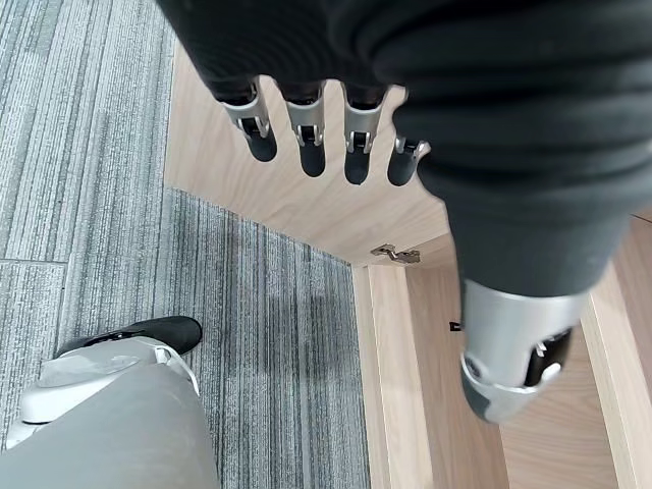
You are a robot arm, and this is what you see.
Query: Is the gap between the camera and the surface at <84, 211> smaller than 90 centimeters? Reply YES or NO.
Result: YES.
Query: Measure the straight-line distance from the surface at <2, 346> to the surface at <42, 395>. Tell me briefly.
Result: The distance is about 35.2 centimeters.
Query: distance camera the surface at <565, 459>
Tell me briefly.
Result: I'd estimate 62.7 centimeters.
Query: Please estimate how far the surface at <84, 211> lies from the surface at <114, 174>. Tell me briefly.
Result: That's roughly 8.0 centimeters.
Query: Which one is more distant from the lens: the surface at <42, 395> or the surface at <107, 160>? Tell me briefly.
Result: the surface at <107, 160>
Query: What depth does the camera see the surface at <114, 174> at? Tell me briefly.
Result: It's roughly 54.5 centimeters from the lens.
